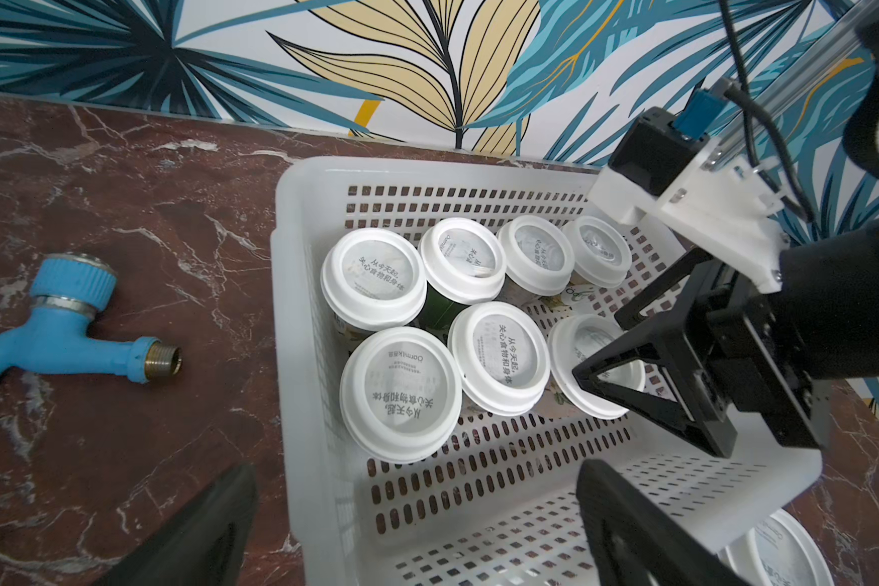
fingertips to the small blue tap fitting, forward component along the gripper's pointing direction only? about 11.1 cm
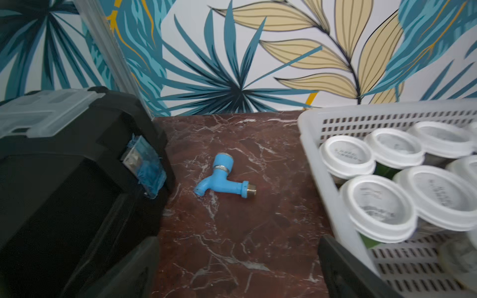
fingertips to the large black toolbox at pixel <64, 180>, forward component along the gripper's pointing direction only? about 4.3 cm
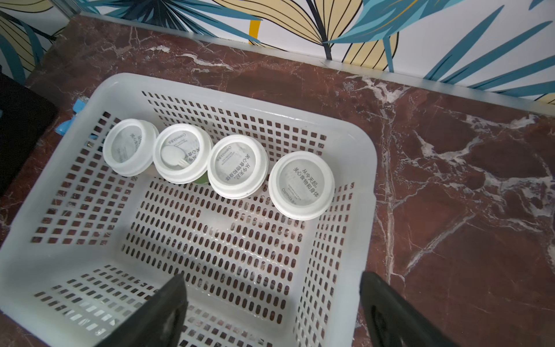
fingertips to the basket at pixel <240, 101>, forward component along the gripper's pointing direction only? about 16.3 cm
